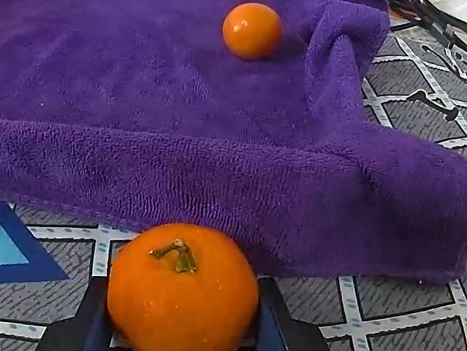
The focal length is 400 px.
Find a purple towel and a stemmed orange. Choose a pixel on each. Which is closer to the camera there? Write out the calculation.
Purple towel: pixel (110, 81), depth: about 19.5 cm
Stemmed orange: pixel (182, 297), depth: about 9.4 cm
Depths: 9.4 < 19.5
Closer to the camera: stemmed orange
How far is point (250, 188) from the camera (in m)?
0.117
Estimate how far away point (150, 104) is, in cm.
18.2
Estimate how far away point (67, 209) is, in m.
0.143
